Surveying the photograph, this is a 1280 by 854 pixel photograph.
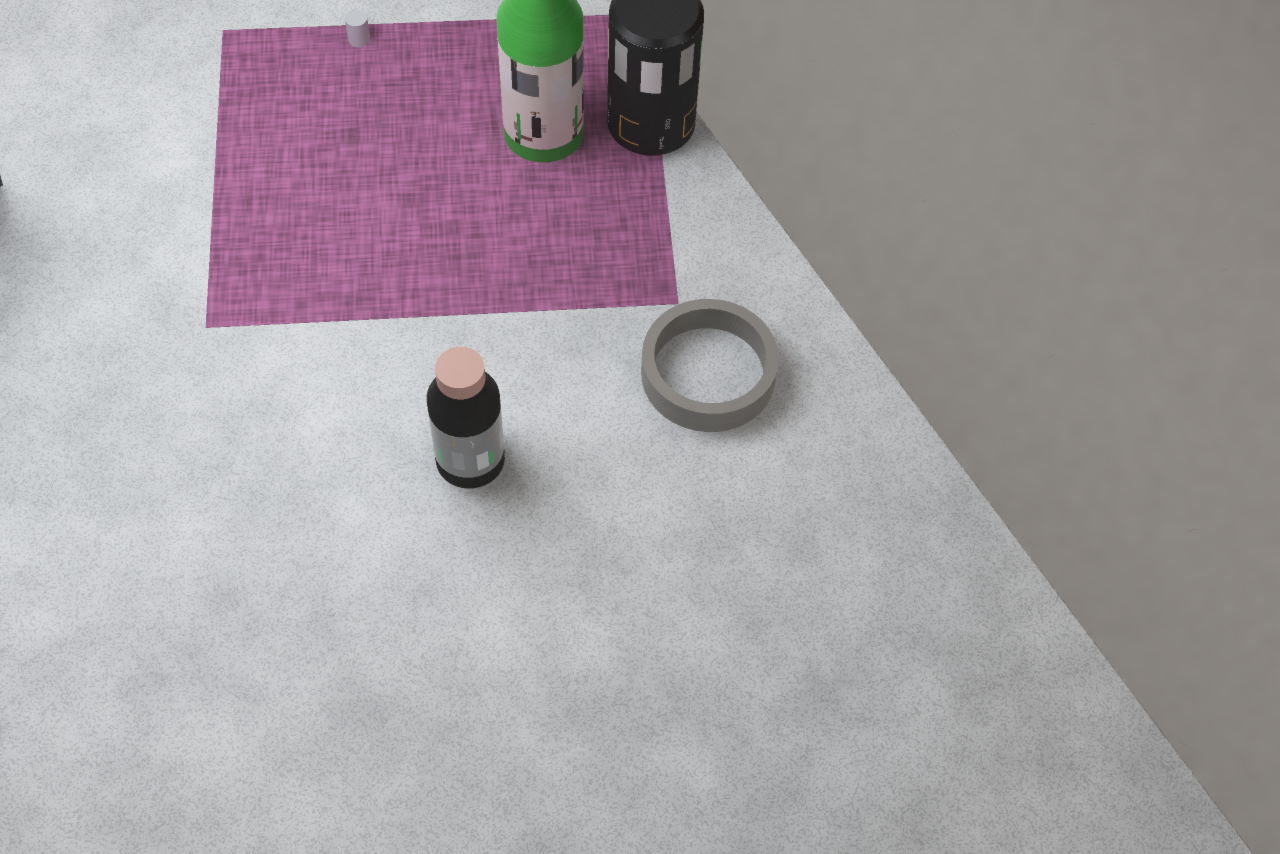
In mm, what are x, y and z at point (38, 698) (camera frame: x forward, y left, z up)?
(1053, 367, -165)

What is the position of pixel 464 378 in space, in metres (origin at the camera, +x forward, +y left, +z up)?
(1.047, 0.106, 0.029)

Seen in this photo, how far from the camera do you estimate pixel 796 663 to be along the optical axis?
3.539ft

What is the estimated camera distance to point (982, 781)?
1043 mm

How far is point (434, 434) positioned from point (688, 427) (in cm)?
17.6

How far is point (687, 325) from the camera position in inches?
47.15

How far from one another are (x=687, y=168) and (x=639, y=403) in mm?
207

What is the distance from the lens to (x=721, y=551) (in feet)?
3.67

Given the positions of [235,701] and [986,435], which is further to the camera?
[986,435]

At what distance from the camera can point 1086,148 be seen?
83.35 inches

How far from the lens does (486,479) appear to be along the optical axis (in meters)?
1.13

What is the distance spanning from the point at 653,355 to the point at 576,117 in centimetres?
20.5

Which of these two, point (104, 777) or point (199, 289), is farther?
point (199, 289)

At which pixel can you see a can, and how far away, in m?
(653, 73), 1.201 m

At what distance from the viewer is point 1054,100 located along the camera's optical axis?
215.5 cm

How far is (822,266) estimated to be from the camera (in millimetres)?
2015

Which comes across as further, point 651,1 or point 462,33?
point 462,33

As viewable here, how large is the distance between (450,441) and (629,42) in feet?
1.02
